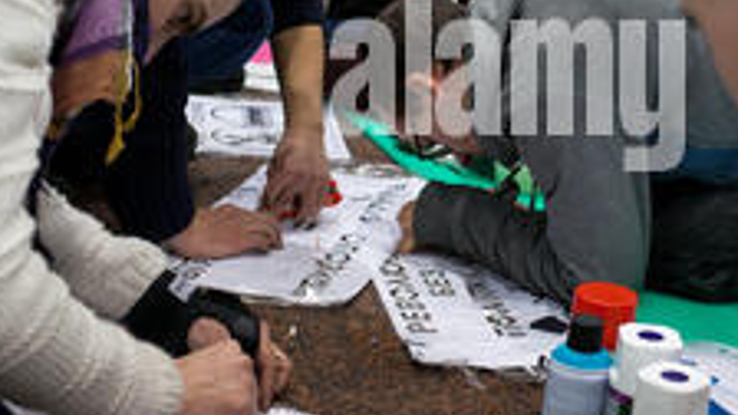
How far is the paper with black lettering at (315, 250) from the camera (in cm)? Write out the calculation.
Endpoints: (177, 267), (422, 183)
True span ≈ 40.7 cm
Span in the image = √((422 - 177)² + (267 - 183)²) = 259 px
Focal length ≈ 990 px
Distance = focal length · true span / span in the image = 990 · 40.7 / 259 = 155.6 cm
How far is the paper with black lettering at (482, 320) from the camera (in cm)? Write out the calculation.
Endpoints: (373, 282), (563, 339)
True span ≈ 27.9 cm
Span in the image = √((563 - 373)² + (339 - 282)²) = 198 px
Distance = focal length · true span / span in the image = 990 · 27.9 / 198 = 139.5 cm
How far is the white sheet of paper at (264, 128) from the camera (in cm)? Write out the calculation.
Endpoints: (189, 124), (343, 132)
True span ≈ 35.2 cm
Span in the image = √((343 - 189)² + (132 - 124)²) = 154 px
Distance = focal length · true span / span in the image = 990 · 35.2 / 154 = 226.3 cm
